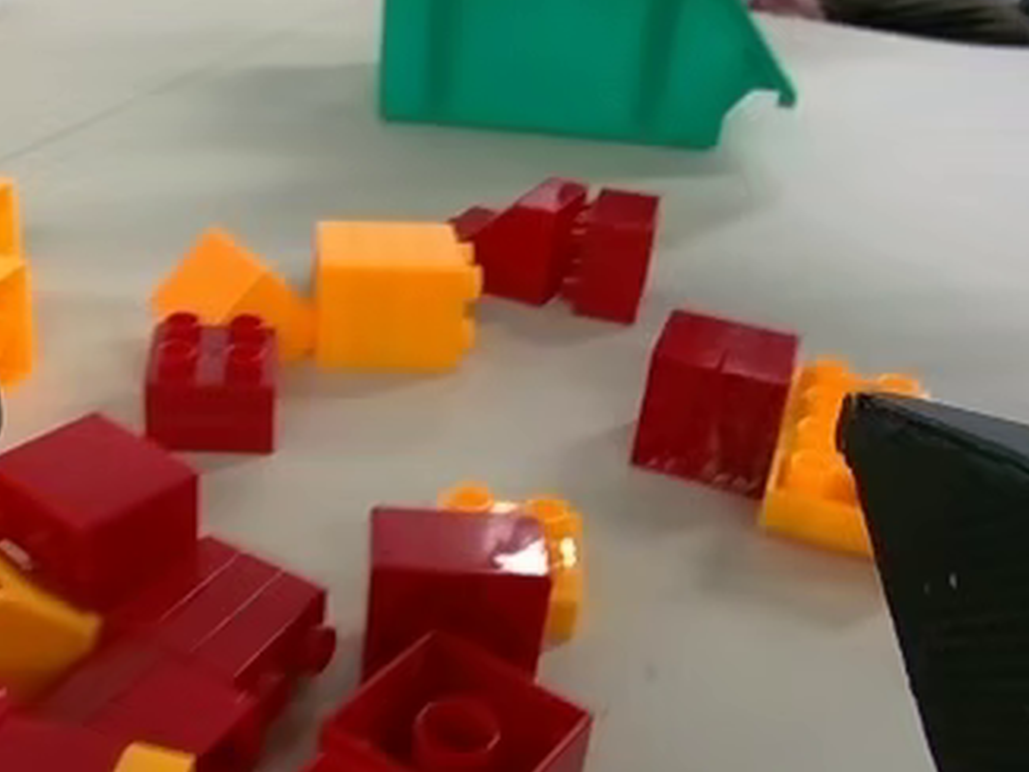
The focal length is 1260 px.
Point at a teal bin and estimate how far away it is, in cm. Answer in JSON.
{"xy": [647, 61], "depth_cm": 54.0}
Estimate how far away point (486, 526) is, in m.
0.228
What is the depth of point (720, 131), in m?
0.545
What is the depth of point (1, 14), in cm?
70.9
